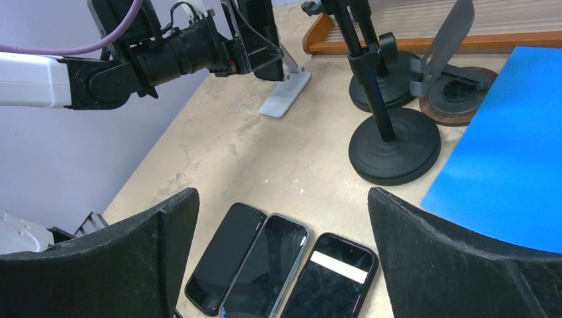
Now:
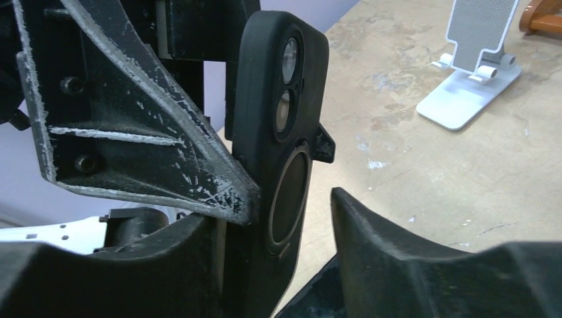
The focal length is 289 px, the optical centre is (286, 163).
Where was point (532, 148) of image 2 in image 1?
[321, 115]
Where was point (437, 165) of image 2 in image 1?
[276, 143]
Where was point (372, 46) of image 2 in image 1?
[231, 85]
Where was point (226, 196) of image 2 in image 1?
moved
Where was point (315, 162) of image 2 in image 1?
[203, 172]
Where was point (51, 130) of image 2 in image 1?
moved
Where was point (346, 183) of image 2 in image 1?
[225, 176]
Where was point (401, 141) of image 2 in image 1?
[255, 137]
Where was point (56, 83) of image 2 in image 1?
moved
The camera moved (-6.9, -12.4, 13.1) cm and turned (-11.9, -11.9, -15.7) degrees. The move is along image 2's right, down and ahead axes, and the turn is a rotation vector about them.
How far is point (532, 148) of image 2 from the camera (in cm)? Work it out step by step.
Match in image 1: (321, 115)
Lens distortion: small
With the camera's turn undone = (321, 115) rotated by (11.9, 11.9, 15.7) degrees = (410, 68)
Parallax in x = 410 - 532 = -122 px
Pixels from centre = 410 - 286 = 124 px
Depth = (focal length * move right - pixels from centre * move ahead) / parallax = (289 * (-6.9) - 124 * 13.1) / (-122) = (-1994.1 - 1624.4) / (-122) = -3618.5 / (-122) = 29.7 cm
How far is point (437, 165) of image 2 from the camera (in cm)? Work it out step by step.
Match in image 1: (276, 143)
Lens distortion: small
With the camera's turn undone = (276, 143) rotated by (11.9, 11.9, 15.7) degrees = (351, 87)
Parallax in x = 351 - 437 = -86 px
Pixels from centre = 351 - 286 = 65 px
Depth = (focal length * move right - pixels from centre * move ahead) / parallax = (289 * (-6.9) - 65 * 13.1) / (-86) = (-1994.1 - 851.5) / (-86) = -2845.6 / (-86) = 33.1 cm
